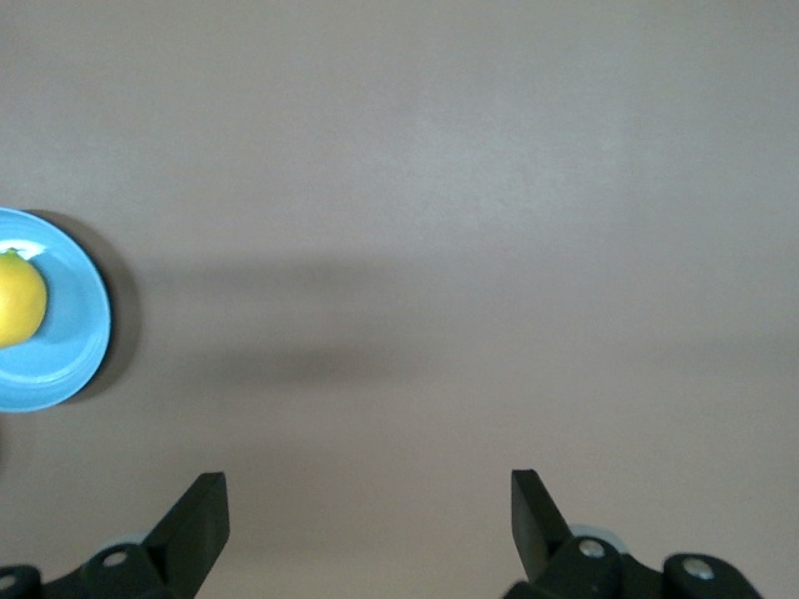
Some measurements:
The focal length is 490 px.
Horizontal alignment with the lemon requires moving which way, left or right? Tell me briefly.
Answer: Left.
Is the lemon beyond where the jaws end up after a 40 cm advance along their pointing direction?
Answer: no
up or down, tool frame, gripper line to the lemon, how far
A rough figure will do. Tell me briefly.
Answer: 4 cm up in the tool frame.
